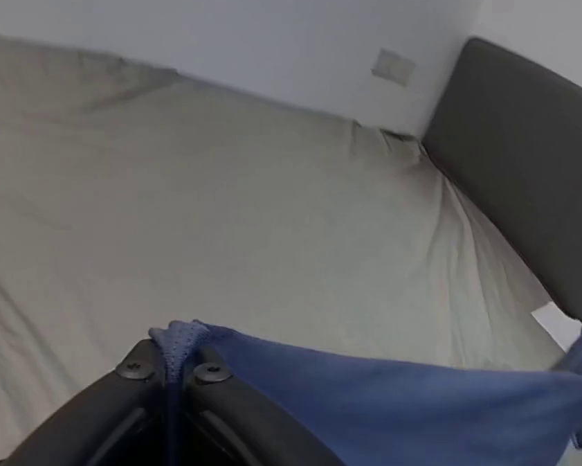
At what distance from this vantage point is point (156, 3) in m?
1.04

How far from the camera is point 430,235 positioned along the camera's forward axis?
3.169ft

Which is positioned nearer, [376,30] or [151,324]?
[151,324]

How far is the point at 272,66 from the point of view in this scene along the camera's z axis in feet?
4.21

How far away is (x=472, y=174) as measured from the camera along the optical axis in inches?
51.62

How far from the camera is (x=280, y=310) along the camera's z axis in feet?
1.90

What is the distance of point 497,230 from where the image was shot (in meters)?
1.18

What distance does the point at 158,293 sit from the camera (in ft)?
1.64

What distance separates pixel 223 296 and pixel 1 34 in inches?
47.01

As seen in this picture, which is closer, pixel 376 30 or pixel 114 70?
pixel 114 70

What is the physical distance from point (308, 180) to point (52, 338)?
2.244 feet

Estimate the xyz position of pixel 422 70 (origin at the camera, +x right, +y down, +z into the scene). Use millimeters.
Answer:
(547, -604, 1438)

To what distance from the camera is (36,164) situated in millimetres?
577

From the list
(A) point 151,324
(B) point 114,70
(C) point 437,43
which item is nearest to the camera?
(A) point 151,324

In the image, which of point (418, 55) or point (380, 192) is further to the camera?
point (418, 55)

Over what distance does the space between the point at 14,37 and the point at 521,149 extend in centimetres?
169.2

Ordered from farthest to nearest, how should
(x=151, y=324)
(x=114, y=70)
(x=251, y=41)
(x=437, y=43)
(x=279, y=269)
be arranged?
(x=437, y=43) → (x=251, y=41) → (x=114, y=70) → (x=279, y=269) → (x=151, y=324)

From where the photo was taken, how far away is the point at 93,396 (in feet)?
0.24

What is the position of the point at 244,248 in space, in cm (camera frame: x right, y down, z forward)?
(-7.6, 2.7, 65.2)

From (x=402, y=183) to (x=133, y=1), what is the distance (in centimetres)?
101.2

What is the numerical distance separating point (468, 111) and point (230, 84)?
0.88 meters

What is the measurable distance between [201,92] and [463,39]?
1076 millimetres

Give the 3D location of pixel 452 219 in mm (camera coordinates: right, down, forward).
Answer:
(468, -25, 1102)
